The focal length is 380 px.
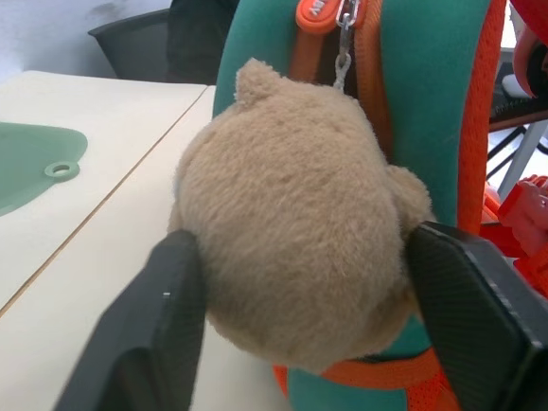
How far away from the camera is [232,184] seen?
85mm

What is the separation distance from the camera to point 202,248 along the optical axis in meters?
0.09

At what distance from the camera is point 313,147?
8.5cm

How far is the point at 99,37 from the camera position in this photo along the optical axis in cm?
68.9

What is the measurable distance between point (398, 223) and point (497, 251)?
21 millimetres

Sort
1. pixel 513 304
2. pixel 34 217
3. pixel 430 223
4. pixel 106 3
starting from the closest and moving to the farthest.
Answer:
pixel 513 304
pixel 430 223
pixel 34 217
pixel 106 3

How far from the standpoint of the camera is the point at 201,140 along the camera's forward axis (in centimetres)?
9.7

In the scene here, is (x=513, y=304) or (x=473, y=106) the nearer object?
(x=513, y=304)

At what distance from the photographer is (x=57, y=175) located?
39.0 cm

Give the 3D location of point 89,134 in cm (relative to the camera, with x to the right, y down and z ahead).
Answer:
(-23.6, -9.2, 46.9)

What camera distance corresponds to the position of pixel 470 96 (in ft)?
0.32

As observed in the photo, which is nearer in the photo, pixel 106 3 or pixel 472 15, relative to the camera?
pixel 472 15

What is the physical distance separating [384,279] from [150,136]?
44.0cm

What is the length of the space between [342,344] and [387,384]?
56mm

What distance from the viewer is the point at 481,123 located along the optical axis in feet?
0.32

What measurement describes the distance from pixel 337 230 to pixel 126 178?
1.213 feet

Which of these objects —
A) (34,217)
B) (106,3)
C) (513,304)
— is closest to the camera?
(513,304)

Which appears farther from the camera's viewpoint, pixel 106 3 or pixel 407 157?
pixel 106 3

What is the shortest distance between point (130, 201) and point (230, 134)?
0.31 metres

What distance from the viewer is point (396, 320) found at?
0.09 meters

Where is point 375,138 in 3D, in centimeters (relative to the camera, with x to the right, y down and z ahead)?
(2.7, -1.8, 9.9)

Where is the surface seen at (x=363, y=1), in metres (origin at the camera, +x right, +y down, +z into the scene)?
(0.025, -0.057, 0.104)

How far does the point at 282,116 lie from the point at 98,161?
0.39 meters
